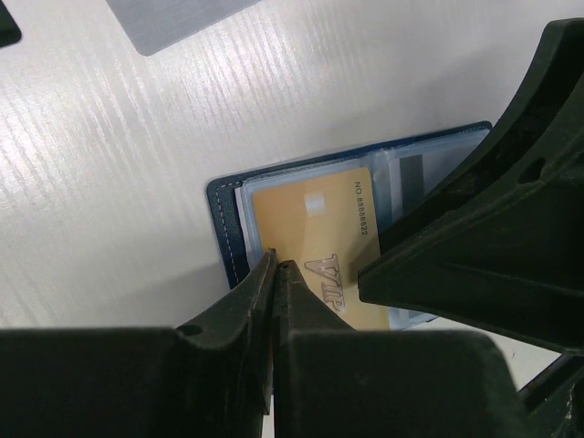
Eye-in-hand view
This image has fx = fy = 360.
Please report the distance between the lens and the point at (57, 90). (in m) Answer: 0.116m
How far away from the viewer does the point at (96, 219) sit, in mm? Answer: 128mm
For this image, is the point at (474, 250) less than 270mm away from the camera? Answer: yes
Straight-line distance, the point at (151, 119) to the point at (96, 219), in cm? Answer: 4.2cm
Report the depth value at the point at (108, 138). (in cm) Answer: 12.5cm
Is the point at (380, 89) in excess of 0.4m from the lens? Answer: no
